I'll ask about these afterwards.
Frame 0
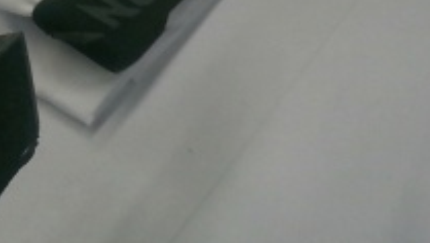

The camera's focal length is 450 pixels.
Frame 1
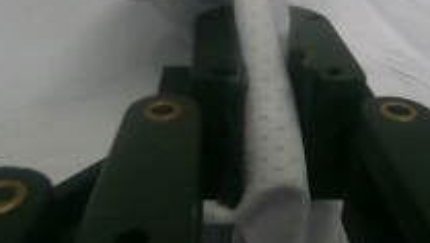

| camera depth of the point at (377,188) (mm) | 69 |
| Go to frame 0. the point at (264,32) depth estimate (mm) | 206 |
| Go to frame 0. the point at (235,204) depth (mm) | 171 |
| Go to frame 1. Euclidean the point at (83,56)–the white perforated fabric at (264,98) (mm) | 48 |
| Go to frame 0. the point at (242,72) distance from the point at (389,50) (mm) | 77 |
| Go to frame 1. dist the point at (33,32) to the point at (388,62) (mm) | 86 |
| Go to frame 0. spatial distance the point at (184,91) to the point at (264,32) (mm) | 50 |
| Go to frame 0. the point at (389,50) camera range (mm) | 214 |
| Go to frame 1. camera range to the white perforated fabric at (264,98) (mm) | 80 |
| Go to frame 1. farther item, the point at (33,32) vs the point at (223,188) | point at (33,32) |
